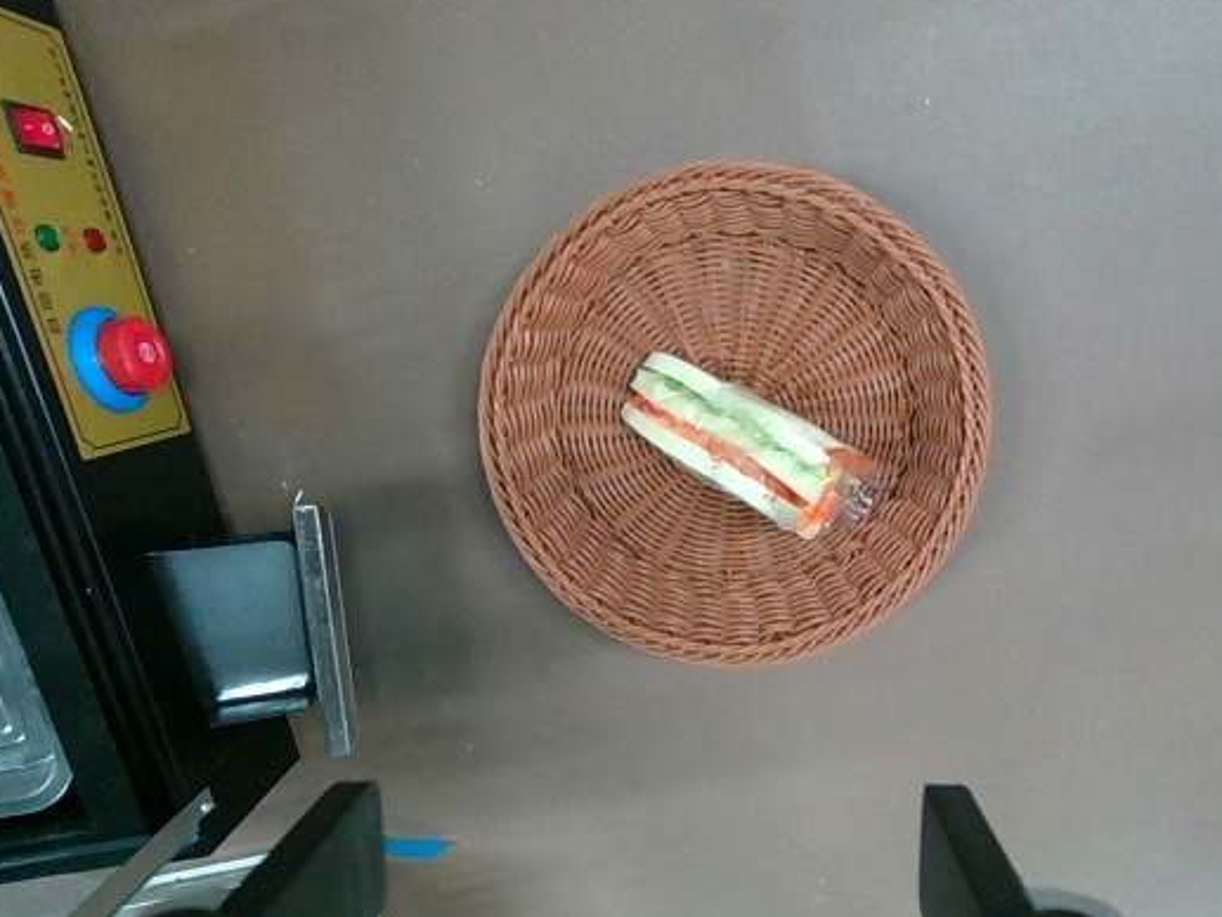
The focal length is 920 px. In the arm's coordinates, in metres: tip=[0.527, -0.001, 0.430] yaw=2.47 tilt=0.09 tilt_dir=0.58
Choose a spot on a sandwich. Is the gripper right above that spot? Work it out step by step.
Sandwich: pixel (745, 443)
Where the gripper would land: (717, 447)
Error right in the picture ≈ 0.015 m
Error up in the picture ≈ 0.004 m
Picture right, in the arm's axes = (cos(yaw), sin(yaw)) = (cos(2.47), sin(2.47)) = (-0.783, 0.622)
Picture up, in the arm's axes = (-sin(yaw), cos(yaw)) = (-0.622, -0.783)
Move = error right × picture right + error up × picture up = 0.015 × (-0.783, 0.622) + 0.004 × (-0.622, -0.783) = (-0.014, 0.006) m
Target = tip + move = (0.527, -0.001) + (-0.014, 0.006) = (0.513, 0.005) m
Length of the move = √((-0.014)² + 0.006²) = 0.015 m
Lined up (within 0.02 m)? 0.015 < 0.02, so yes
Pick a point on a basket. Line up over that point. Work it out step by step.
Basket: pixel (587, 563)
Where the gripper would land: (717, 447)
Error right in the picture ≈ -0.083 m
Error up in the picture ≈ -0.082 m
Picture right, in the arm's axes = (cos(yaw), sin(yaw)) = (cos(2.47), sin(2.47)) = (-0.783, 0.622)
Picture up, in the arm's axes = (-sin(yaw), cos(yaw)) = (-0.622, -0.783)
Move = error right × picture right + error up × picture up = -0.083 × (-0.783, 0.622) + (-0.082) × (-0.622, -0.783) = (0.116, 0.013) m
Target = tip + move = (0.527, -0.001) + (0.116, 0.013) = (0.643, 0.012) m
Length of the move = √(0.116² + 0.013²) = 0.117 m
Lined up to begin with (within 0.02 m)? 0.117 ≥ 0.02, so no
